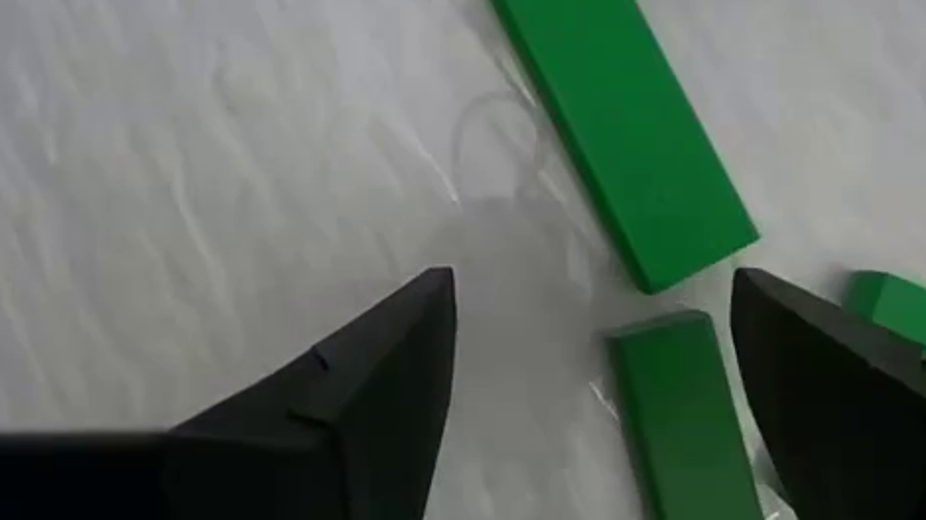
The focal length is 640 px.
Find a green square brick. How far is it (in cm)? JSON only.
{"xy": [905, 308], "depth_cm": 14.8}
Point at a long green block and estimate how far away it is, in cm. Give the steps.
Pixel: (664, 195)
Opposite edges: (559, 131), (671, 73)
Size in pixels = √((671 - 559)² + (131 - 73)²) = 126 px
Physical size ≈ 3.0 cm
Distance = focal length × physical size / size in pixels = 640 × 3.0 / 126 = 15.2 cm
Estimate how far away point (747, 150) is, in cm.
16.8
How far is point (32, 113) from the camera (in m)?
0.16
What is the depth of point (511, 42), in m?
0.16
